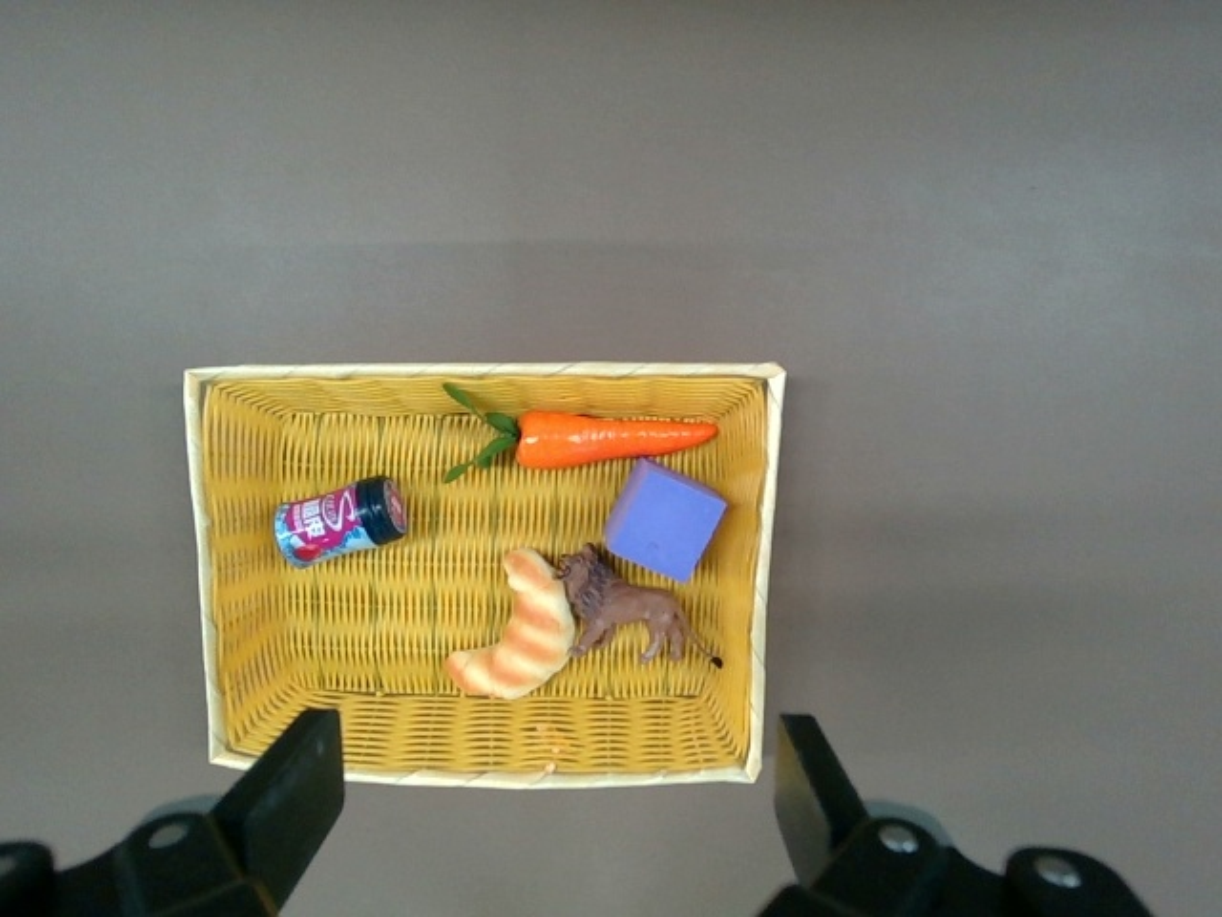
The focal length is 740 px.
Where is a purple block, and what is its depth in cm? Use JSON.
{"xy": [663, 520], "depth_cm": 49.0}
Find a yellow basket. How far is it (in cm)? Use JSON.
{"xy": [354, 631], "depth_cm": 56.3}
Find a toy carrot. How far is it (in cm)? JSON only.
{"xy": [548, 438], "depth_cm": 50.9}
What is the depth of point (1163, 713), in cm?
58.0
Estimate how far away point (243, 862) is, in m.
0.111
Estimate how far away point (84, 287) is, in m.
0.532
